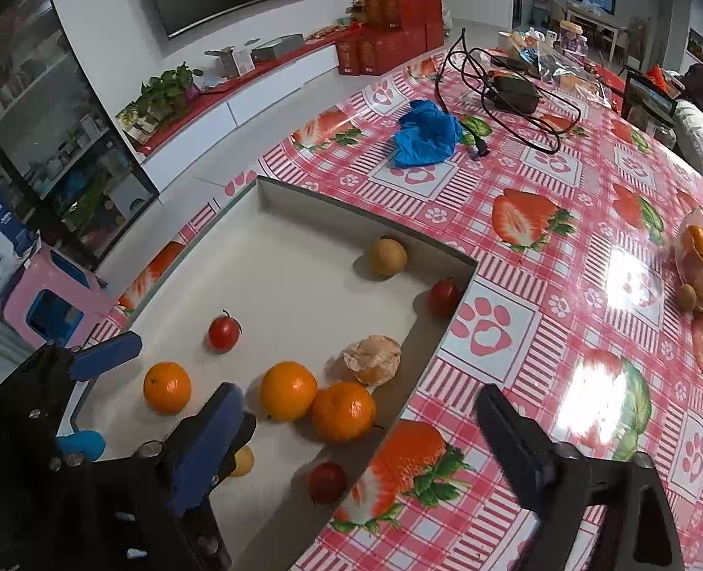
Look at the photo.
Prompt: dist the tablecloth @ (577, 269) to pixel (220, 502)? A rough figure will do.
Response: roughly 33 cm

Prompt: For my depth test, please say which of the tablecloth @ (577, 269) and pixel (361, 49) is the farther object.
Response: pixel (361, 49)

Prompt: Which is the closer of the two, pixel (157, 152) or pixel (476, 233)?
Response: pixel (476, 233)

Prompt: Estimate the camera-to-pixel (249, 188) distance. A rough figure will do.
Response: roughly 26 cm

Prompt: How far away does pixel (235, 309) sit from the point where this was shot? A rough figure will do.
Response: roughly 23 cm

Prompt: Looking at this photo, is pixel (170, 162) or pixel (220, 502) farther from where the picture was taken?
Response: pixel (170, 162)

